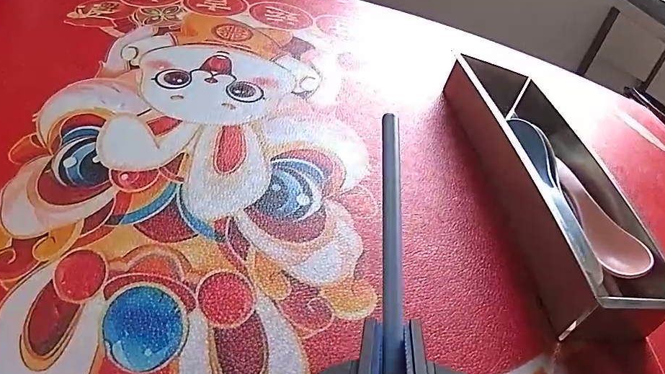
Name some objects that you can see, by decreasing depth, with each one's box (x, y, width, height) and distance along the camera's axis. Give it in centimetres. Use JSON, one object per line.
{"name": "blue spoon", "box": [506, 117, 99, 175], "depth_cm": 32.6}
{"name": "pink spoon", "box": [556, 159, 98, 120], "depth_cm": 26.3}

